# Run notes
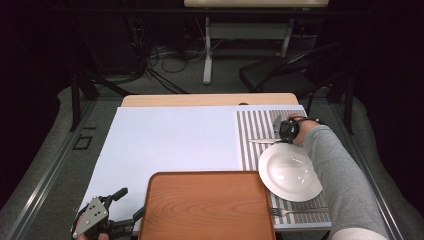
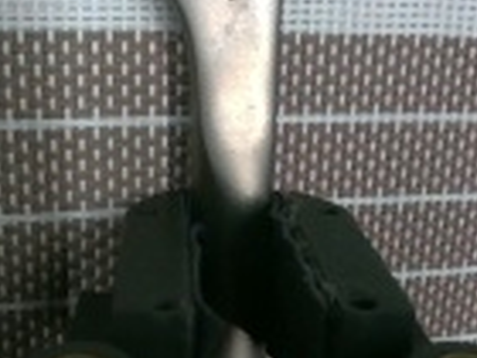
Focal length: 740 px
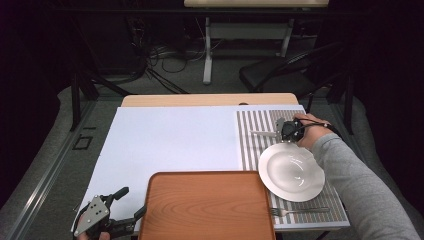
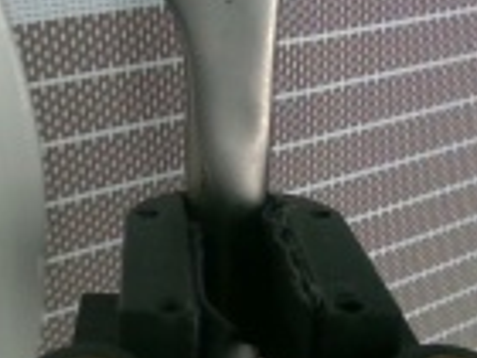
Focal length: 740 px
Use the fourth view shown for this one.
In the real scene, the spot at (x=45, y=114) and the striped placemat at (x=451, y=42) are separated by 117 mm, point to point.
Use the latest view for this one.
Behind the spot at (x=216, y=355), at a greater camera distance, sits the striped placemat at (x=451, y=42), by 120 mm.
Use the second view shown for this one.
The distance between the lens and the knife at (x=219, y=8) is 91 mm.
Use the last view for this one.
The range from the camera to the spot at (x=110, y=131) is 157 mm.
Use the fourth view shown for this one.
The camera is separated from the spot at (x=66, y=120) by 150 mm.
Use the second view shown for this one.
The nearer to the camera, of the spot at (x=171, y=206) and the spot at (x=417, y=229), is the spot at (x=171, y=206).
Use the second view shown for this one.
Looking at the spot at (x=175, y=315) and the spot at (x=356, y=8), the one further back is the spot at (x=356, y=8).
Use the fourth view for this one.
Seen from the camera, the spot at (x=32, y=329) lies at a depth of 119 mm.
